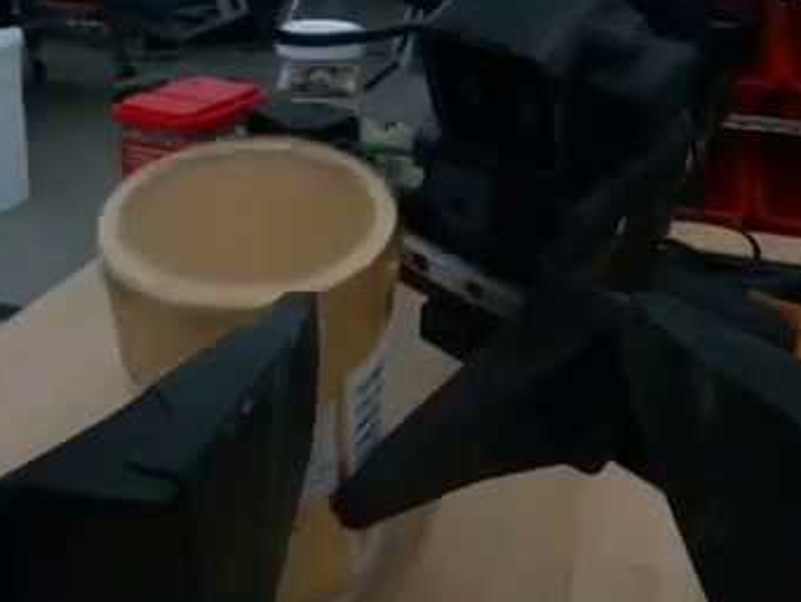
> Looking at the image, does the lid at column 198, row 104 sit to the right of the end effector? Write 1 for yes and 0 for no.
0
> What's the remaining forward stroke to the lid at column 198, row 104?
23.7 cm
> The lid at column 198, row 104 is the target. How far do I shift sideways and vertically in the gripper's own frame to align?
left by 10.5 cm, down by 2.3 cm
